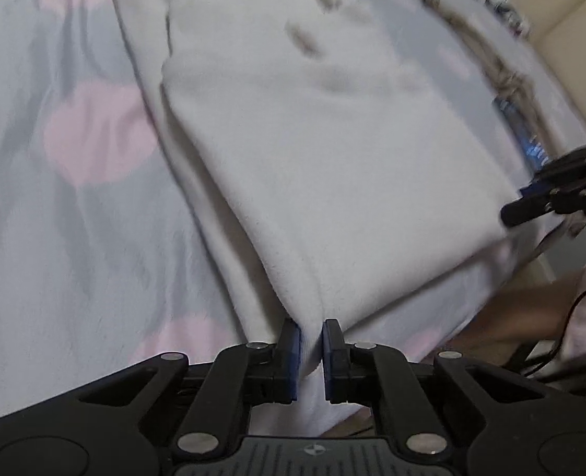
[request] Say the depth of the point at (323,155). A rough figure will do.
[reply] 22 centimetres
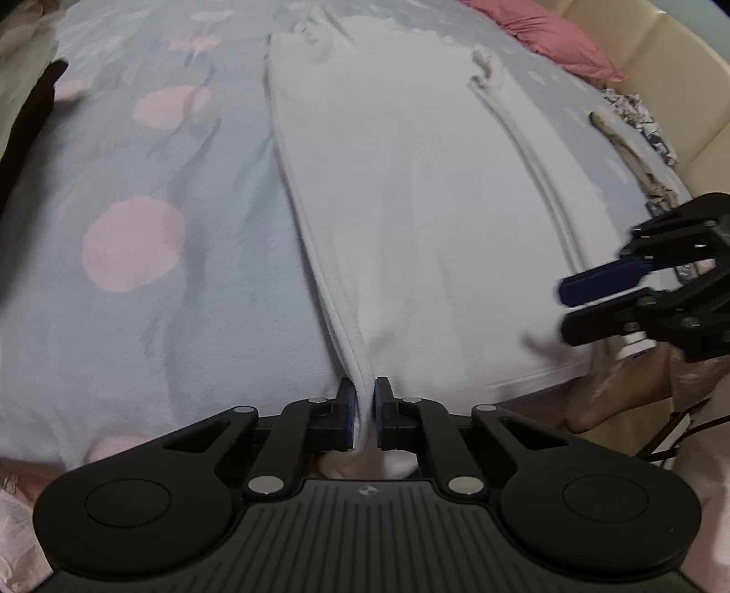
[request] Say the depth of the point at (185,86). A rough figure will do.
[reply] 25 centimetres
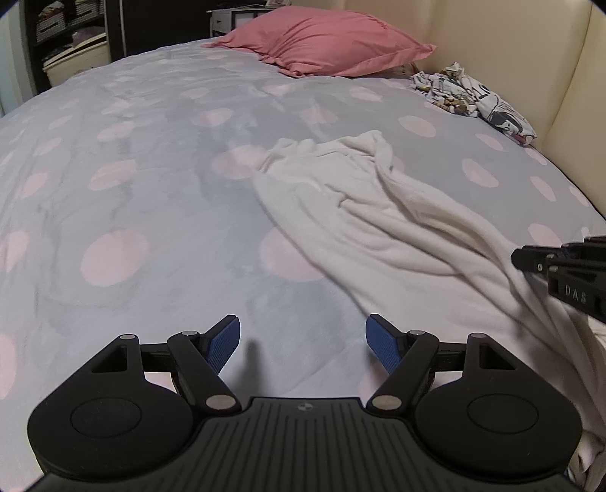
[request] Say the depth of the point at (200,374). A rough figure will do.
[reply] 7 centimetres
